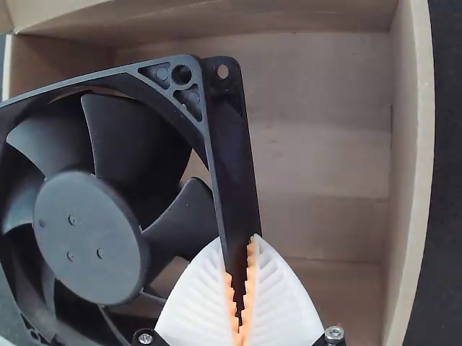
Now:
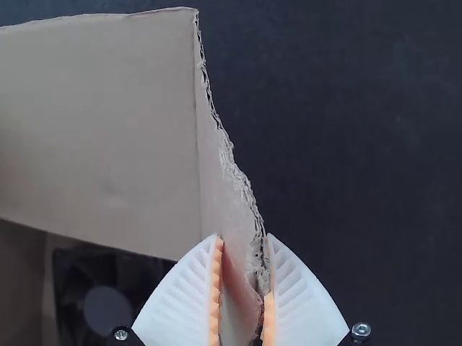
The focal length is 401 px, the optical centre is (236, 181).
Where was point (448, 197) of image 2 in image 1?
out of view
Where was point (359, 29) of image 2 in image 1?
out of view
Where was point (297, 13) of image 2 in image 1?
out of view
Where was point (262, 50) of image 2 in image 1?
out of view
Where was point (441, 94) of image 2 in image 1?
out of view
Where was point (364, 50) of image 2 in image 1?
out of view
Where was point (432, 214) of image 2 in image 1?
out of view
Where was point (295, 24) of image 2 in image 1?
out of view
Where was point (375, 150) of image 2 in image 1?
out of view
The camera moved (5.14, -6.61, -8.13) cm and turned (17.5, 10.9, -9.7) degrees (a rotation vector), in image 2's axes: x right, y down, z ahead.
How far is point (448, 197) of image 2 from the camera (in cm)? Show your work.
In image 1: out of view, so can't triangulate
Depth ~ 27.0 cm
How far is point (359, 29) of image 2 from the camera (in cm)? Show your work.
In image 1: out of view, so can't triangulate
Depth ~ 30.4 cm
